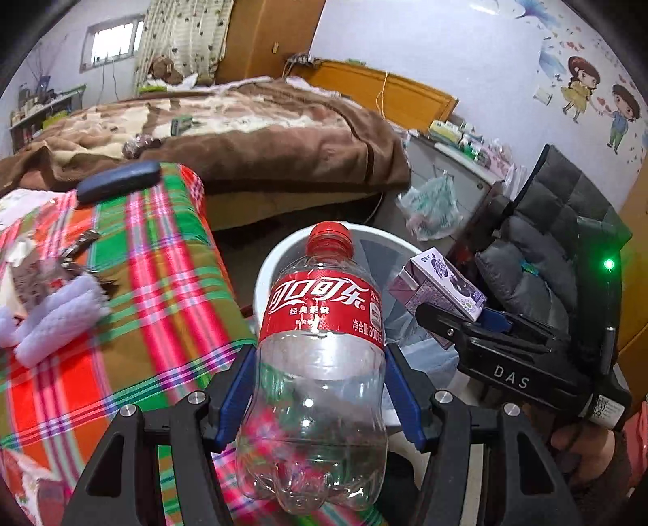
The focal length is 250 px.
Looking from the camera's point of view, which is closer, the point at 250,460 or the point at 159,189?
the point at 250,460

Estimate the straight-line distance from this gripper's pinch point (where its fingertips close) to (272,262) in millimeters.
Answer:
126

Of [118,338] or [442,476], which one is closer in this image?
[442,476]

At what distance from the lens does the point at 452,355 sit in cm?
24.2

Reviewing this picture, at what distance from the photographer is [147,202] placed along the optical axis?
24.9cm

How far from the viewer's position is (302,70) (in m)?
1.416

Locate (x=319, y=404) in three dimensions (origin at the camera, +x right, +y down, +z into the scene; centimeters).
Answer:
(-0.1, 4.5, 8.4)

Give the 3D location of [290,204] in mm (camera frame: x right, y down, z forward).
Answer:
(-97, -250, 753)

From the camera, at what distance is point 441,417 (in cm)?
6.7

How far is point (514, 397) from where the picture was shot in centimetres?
8.4

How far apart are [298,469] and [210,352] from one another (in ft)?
0.393

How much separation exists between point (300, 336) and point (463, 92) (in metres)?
1.494

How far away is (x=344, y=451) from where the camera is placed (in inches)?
2.95

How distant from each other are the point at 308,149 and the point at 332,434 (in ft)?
2.447

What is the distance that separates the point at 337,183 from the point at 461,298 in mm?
728

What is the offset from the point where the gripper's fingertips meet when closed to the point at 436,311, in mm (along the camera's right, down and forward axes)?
(79, -16, 26)

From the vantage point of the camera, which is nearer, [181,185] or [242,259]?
[181,185]

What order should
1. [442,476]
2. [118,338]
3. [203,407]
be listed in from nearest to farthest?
[442,476]
[203,407]
[118,338]

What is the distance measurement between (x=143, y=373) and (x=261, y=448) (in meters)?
0.120

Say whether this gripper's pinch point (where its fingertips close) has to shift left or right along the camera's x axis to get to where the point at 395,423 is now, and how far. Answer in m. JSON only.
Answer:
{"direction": "right", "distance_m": 0.053}

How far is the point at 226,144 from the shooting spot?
0.527 m

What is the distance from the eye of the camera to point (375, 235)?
31.2 centimetres

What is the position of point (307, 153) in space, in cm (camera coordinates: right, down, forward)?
(-4.2, -38.5, 66.9)

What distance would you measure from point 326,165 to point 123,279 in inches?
27.15

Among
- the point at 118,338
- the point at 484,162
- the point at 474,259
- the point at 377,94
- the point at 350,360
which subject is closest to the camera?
the point at 350,360

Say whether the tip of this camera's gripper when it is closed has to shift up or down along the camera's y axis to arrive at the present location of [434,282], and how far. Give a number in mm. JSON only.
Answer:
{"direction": "up", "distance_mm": 35}

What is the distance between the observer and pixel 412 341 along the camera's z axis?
1.102 ft
